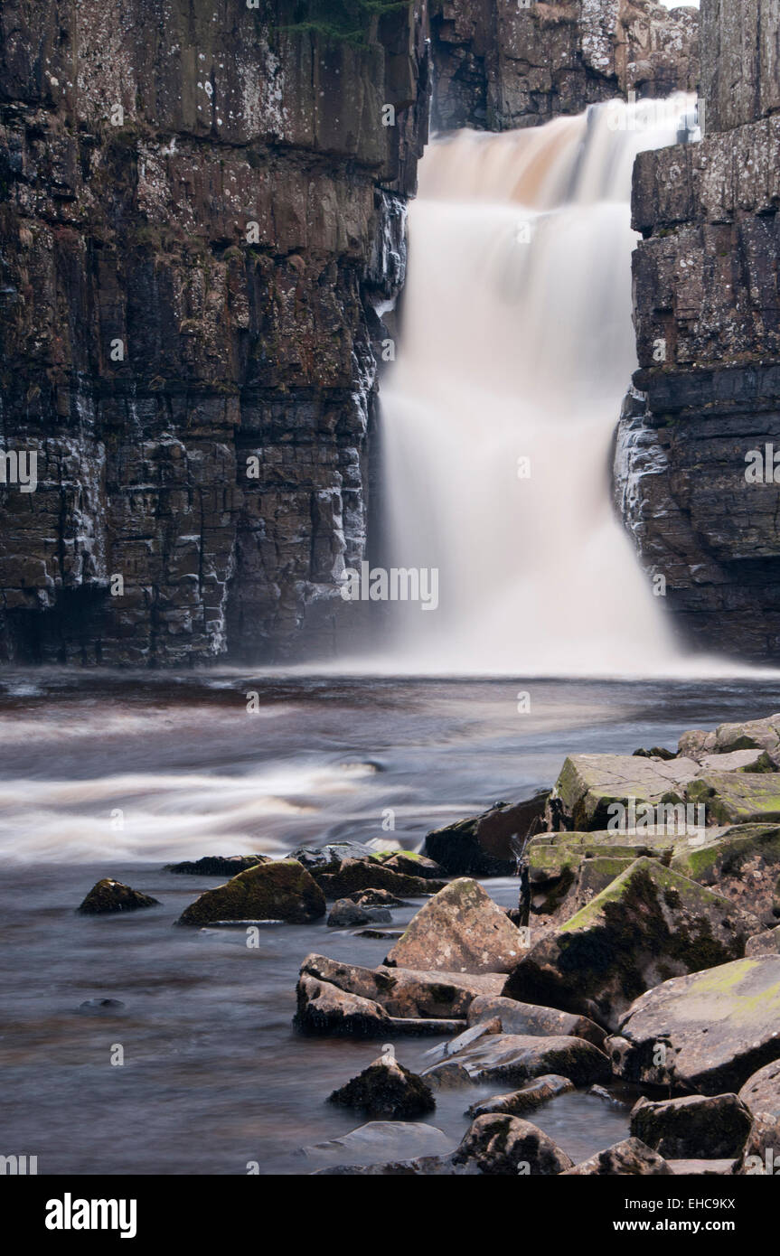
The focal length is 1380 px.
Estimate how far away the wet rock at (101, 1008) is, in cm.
960.2
